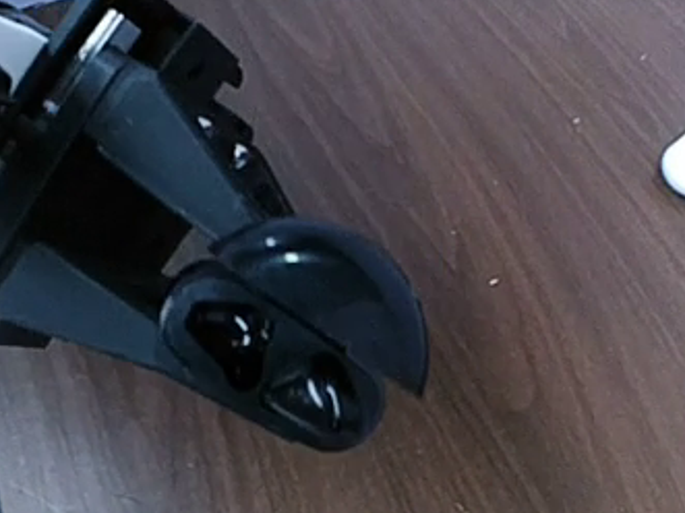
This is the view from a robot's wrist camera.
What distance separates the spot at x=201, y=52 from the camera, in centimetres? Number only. 17.2
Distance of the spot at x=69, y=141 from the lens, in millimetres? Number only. 146
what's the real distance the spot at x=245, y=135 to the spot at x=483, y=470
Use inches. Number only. 8.5
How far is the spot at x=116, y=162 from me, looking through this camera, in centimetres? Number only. 14.3
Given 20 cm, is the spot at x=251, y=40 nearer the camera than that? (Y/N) N
